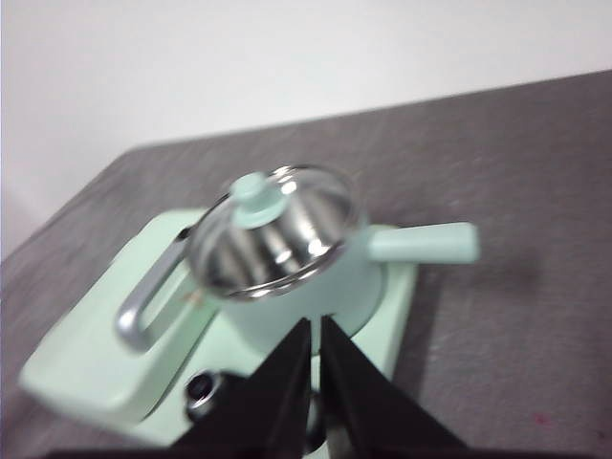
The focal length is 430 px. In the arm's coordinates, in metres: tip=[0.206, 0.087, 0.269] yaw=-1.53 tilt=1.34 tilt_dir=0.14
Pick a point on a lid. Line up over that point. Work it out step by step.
Lid: pixel (281, 224)
Spot straight below the gripper: below the image
Error right in the image ~ -0.064 m
Error up in the image ~ 0.201 m
Image right, in the arm's axes = (cos(yaw), sin(yaw)) = (cos(-1.53), sin(-1.53)) = (0.041, -0.999)
Image up, in the arm's axes = (-sin(yaw), cos(yaw)) = (0.999, 0.041)
Move = error right * image right + error up * image up = -0.064 * (0.041, -0.999) + 0.201 * (0.999, 0.041) = (0.198, 0.072) m
New position = tip + move = (0.206, 0.087) + (0.198, 0.072) = (0.404, 0.159) m
Length of the move = sqrt(0.198**2 + 0.072**2) = 0.211 m
Lined up already (within 0.02 m)? 0.211 >= 0.02, so no
